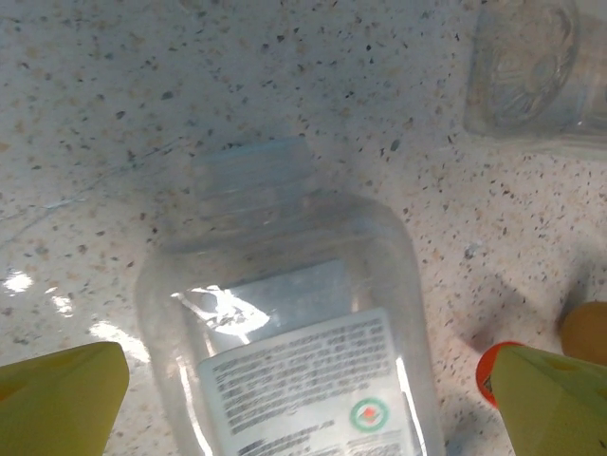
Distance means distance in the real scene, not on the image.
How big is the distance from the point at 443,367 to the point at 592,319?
0.07 metres

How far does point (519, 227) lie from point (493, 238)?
1.5 centimetres

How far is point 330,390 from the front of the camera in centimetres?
11.6

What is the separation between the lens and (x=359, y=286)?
0.376 ft

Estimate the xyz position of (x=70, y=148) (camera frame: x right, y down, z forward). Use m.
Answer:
(-0.087, -0.029, 0.136)

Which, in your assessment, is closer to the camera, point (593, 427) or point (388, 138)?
point (593, 427)

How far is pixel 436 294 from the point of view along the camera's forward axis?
0.18 meters

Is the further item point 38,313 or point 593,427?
point 38,313

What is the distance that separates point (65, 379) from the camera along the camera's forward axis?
0.234ft

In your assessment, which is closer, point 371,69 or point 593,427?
point 593,427

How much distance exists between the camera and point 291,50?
146 mm

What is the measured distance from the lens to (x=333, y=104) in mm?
153

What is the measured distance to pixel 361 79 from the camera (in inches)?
6.03

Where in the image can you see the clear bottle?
[285, 352]

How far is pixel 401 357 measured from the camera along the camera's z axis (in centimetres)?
11.8

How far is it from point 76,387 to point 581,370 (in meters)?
0.10

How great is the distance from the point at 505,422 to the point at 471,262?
0.327 ft

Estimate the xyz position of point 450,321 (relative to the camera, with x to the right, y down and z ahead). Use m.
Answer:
(0.072, 0.046, 0.180)
